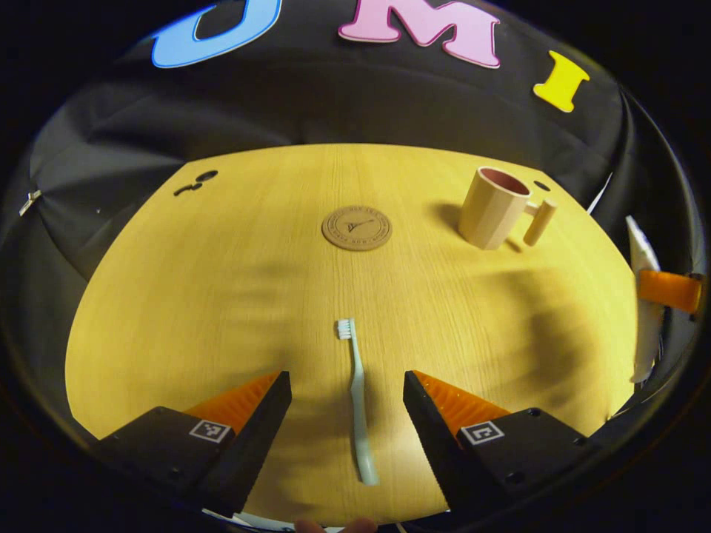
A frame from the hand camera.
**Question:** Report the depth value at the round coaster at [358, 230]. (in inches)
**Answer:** 12.4

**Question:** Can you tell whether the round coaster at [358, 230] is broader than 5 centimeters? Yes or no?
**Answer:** Yes.

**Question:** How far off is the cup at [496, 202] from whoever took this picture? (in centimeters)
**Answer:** 22.1

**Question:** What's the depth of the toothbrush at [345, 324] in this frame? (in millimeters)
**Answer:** 218

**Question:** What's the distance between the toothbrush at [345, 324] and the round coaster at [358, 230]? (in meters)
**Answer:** 0.154

